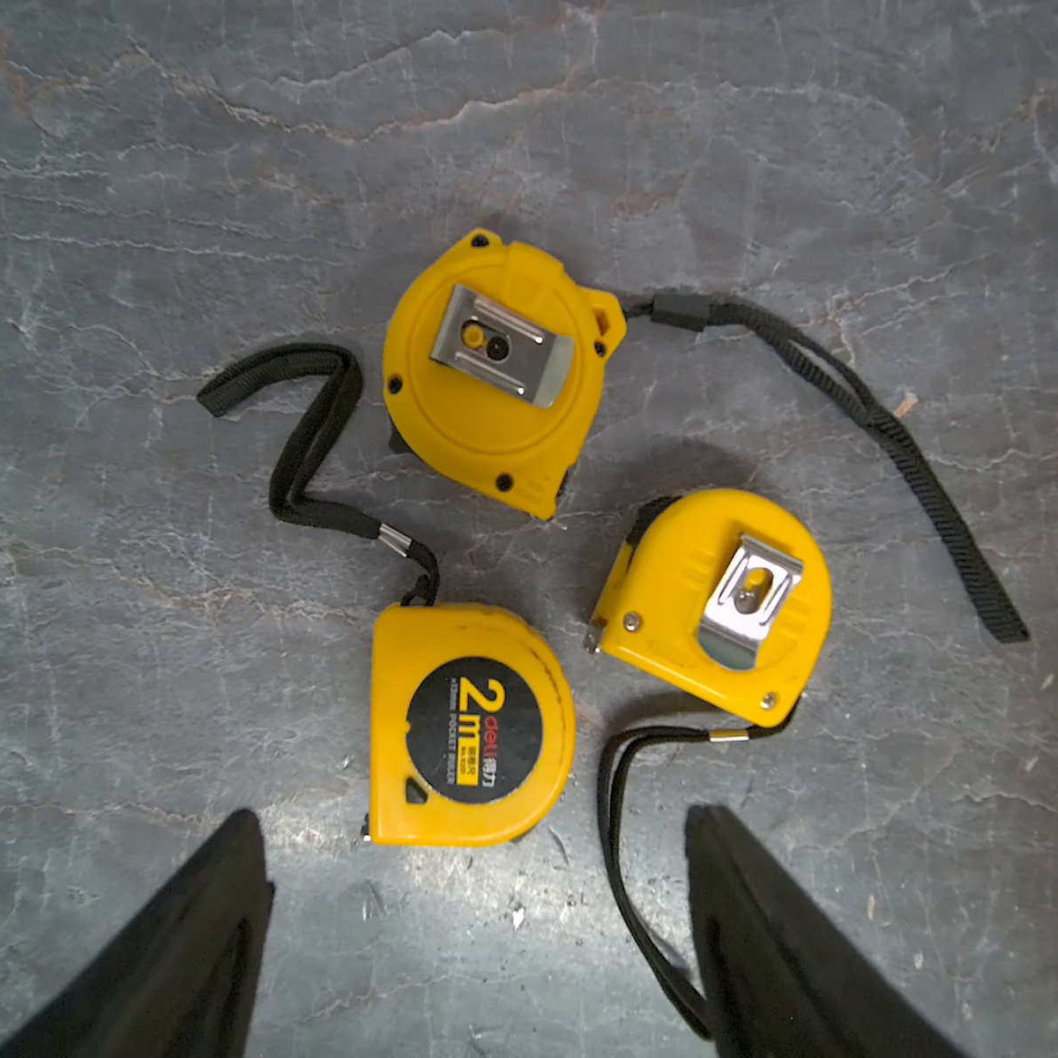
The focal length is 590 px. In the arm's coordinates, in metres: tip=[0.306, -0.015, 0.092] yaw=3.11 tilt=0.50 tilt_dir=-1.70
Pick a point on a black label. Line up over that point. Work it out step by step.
Black label: pixel (475, 721)
Where the gripper would land: (456, 728)
Gap right in the picture ≈ 0.005 m
Gap up in the picture ≈ 0.001 m
Picture right, in the arm's axes = (cos(yaw), sin(yaw)) = (cos(3.11), sin(3.11)) = (-1.000, 0.032)
Picture up, in the arm's axes = (-sin(yaw), cos(yaw)) = (-0.032, -1.000)
Move = gap right × picture right + gap up × picture up = 0.005 × (-1.000, 0.032) + 0.001 × (-0.032, -1.000) = (-0.005, -0.001) m
Goal = tip + move = (0.306, -0.015) + (-0.005, -0.001) = (0.301, -0.016) m
Length of the move = √((-0.005)² + (-0.001)²) = 0.005 m
Lined up before moving (within 0.02 m)? 0.005 < 0.02, so yes
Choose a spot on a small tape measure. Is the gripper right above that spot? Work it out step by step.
Small tape measure: pixel (504, 339)
Where the gripper would land: (456, 728)
Gap right in the picture ≈ 0.012 m
Gap up in the picture ≈ 0.093 m
Picture right, in the arm's axes = (cos(yaw), sin(yaw)) = (cos(3.11), sin(3.11)) = (-1.000, 0.032)
Picture up, in the arm's axes = (-sin(yaw), cos(yaw)) = (-0.032, -1.000)
Move = gap right × picture right + gap up × picture up = 0.012 × (-1.000, 0.032) + 0.093 × (-0.032, -1.000) = (-0.015, -0.093) m
Goal = tip + move = (0.306, -0.015) + (-0.015, -0.093) = (0.291, -0.108) m
Length of the move = √((-0.015)² + (-0.093)²) = 0.094 m
Lined up (within 0.02 m)? 0.094 ≥ 0.02, so no
